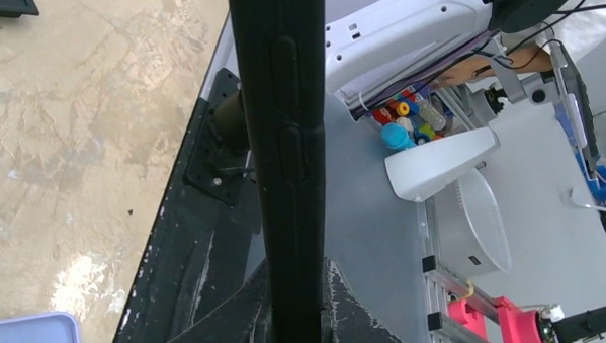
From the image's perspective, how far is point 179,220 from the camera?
45.7 centimetres

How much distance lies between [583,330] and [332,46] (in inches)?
32.60

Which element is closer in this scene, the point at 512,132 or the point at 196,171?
the point at 196,171

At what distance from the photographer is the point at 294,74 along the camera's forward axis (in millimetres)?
65

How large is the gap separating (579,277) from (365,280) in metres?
2.002

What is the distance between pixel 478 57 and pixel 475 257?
0.513m

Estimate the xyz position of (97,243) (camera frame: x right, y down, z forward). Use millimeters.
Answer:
(-180, 63, 386)

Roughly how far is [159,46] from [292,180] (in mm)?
526

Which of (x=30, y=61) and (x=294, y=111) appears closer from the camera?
(x=294, y=111)

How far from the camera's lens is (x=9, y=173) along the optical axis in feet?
1.177

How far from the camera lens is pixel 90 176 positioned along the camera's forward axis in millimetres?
409

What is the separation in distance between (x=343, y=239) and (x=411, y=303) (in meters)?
0.186

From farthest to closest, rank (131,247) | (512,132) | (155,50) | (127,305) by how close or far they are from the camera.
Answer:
(512,132) → (155,50) → (131,247) → (127,305)

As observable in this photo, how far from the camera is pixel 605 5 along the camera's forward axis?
1.952 ft

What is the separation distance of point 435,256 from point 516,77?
0.376m

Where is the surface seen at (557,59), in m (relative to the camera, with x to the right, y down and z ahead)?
(0.410, -0.180, 0.682)

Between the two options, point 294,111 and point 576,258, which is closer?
point 294,111

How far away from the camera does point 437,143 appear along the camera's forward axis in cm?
81.1

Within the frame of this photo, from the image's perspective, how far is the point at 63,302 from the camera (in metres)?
0.346

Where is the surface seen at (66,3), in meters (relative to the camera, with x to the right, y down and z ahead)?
(-0.247, -0.175, 0.473)

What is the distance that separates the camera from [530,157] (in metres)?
2.589

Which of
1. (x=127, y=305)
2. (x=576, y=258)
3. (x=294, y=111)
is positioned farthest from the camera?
(x=576, y=258)

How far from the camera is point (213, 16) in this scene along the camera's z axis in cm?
66.0
